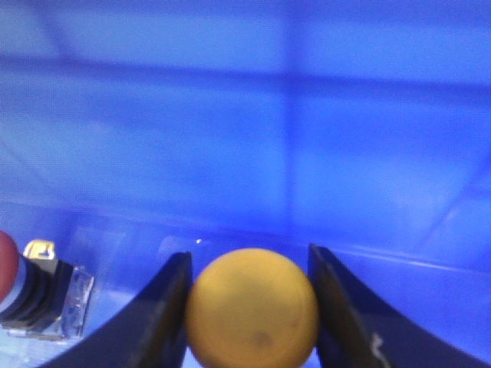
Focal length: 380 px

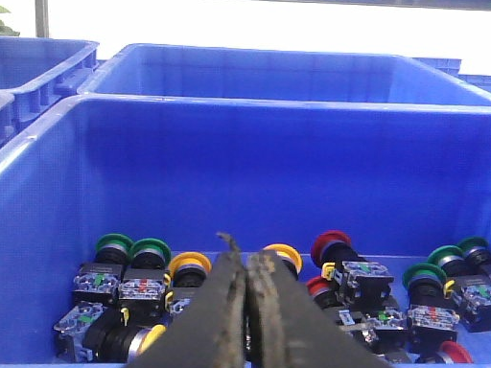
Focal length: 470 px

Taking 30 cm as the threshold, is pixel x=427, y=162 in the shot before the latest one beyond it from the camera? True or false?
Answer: False.
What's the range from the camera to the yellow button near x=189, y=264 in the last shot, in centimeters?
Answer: 41.1 cm.
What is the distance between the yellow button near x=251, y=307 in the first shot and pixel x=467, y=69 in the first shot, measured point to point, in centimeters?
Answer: 8.4 cm.
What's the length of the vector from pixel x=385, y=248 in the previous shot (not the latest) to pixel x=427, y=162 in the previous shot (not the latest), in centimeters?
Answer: 8.1 cm.
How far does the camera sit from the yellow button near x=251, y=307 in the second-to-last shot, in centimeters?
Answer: 9.4 cm.
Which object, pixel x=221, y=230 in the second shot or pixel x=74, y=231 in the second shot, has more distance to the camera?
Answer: Pixel x=221, y=230 in the second shot.
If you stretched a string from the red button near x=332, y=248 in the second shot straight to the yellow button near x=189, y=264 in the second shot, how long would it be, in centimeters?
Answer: 12.5 cm.
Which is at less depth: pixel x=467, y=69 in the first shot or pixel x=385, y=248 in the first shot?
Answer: Pixel x=467, y=69 in the first shot.
